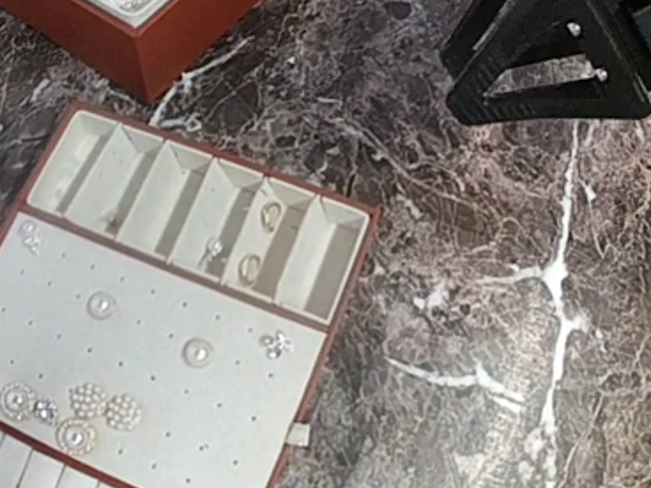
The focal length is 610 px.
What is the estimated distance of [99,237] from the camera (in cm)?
25.0

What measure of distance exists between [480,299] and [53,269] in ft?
0.647

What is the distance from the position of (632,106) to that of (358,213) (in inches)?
4.96

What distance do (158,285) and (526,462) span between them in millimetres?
187

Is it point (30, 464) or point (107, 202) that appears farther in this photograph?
point (107, 202)

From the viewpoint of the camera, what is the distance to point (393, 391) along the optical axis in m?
0.267

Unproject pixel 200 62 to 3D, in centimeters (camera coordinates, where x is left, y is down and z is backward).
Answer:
(6.6, -9.8, -31.4)

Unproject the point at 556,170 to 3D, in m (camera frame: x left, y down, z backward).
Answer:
(-0.129, -0.040, -0.322)

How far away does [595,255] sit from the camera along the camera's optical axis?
1.006 feet

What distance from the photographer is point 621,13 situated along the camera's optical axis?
0.185 meters

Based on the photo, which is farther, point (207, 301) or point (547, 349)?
point (547, 349)

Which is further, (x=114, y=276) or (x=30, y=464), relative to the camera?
(x=114, y=276)

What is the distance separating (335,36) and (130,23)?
12.6 cm

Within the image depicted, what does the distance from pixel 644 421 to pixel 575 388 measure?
0.154ft

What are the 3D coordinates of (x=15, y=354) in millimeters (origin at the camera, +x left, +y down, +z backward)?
(128, 47, -226)

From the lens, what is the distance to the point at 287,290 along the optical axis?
25.4cm

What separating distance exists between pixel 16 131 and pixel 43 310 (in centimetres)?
11.1

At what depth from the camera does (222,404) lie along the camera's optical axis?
0.763 feet

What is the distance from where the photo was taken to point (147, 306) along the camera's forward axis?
0.242m

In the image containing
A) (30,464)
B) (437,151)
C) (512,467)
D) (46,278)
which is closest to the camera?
(30,464)

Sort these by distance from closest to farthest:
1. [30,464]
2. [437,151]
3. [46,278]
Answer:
1. [30,464]
2. [46,278]
3. [437,151]

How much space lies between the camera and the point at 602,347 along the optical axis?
0.948ft

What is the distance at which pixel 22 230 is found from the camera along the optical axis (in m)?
0.242
